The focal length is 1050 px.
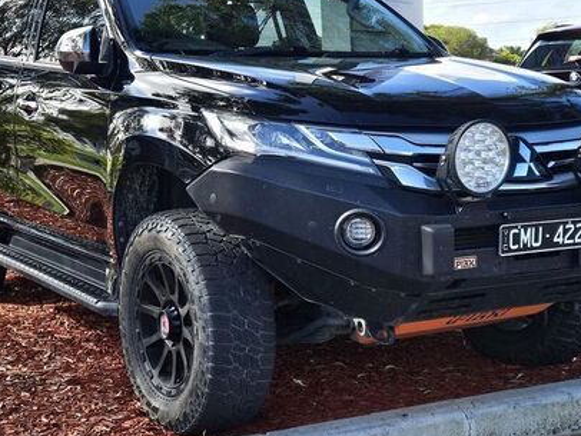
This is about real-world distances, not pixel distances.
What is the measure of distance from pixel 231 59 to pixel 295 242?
1086 millimetres

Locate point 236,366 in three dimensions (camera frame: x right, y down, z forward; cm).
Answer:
(-18, 51, 359)

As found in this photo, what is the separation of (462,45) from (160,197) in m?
74.8

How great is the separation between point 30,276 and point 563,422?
8.56 ft

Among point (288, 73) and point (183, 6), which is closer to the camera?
point (288, 73)

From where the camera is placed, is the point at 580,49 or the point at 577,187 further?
the point at 580,49

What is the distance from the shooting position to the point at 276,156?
347 centimetres

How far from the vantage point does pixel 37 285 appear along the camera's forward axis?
21.9 feet

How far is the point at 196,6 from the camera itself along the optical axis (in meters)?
4.66

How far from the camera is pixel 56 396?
4.38m

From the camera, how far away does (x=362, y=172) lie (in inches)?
135

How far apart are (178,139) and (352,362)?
164cm

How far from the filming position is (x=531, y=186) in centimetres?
366

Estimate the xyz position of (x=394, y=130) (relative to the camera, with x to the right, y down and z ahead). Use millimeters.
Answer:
(353, -297, 3544)

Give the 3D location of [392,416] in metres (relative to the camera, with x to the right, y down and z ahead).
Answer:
(0.37, 0.72, 3.82)

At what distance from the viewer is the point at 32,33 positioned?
531cm

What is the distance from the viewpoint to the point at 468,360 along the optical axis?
4963 millimetres

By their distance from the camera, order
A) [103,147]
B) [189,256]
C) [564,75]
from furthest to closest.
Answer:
[564,75], [103,147], [189,256]

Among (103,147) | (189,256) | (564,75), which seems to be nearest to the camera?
(189,256)

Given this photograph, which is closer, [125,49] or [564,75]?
[125,49]

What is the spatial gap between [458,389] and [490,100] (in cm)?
139

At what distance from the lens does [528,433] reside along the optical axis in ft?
13.1

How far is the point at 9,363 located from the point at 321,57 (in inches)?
79.2
